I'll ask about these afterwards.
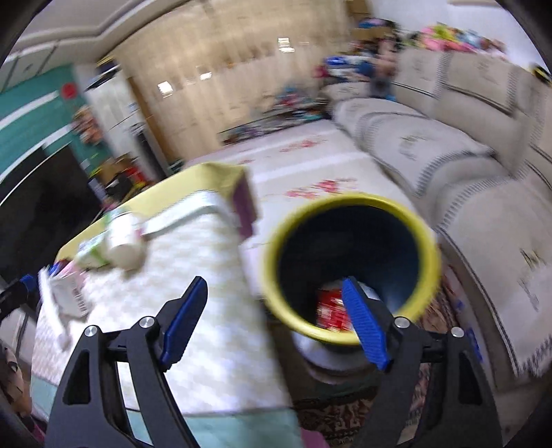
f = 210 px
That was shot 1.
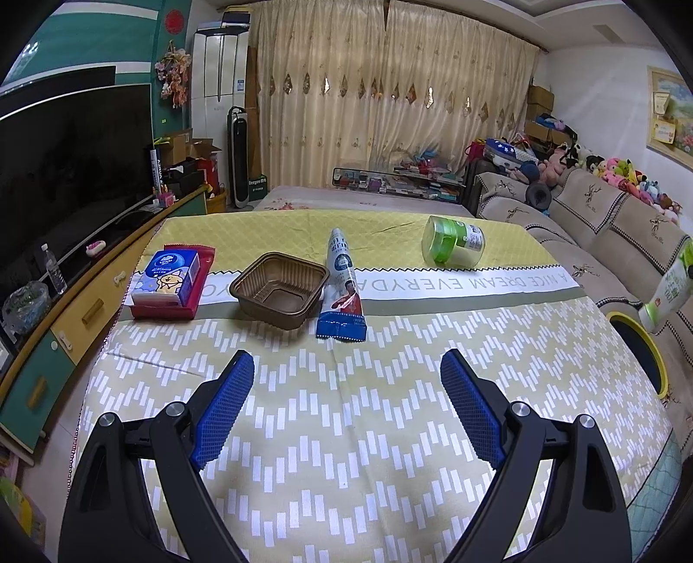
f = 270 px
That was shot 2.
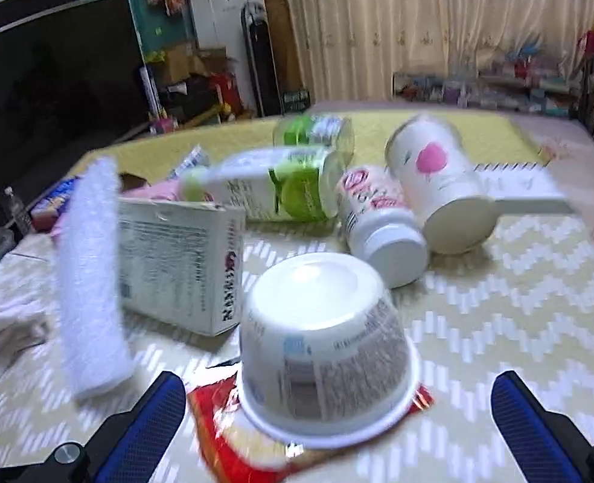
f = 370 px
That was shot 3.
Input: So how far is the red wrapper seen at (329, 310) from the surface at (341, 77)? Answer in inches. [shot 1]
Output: 82.5 inches
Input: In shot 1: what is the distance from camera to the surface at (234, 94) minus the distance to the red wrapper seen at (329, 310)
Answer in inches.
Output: 75.7 inches
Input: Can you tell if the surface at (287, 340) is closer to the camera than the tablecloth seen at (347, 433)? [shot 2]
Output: No
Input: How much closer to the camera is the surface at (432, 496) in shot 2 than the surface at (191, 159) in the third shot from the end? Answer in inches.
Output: 102.4 inches
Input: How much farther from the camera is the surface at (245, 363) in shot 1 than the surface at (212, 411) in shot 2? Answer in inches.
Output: 3.6 inches
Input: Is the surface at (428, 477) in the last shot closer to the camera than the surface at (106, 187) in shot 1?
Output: Yes
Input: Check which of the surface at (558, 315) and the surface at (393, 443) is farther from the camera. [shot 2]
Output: The surface at (558, 315)
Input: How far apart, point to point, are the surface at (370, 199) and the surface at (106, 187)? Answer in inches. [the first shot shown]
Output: 91.7 inches
